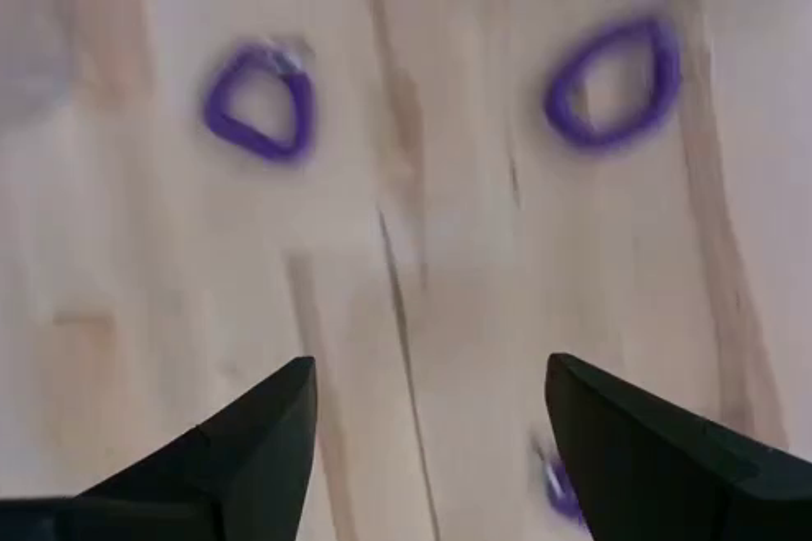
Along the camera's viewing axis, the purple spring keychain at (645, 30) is 197 millimeters out.
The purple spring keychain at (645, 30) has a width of 52 millimeters.
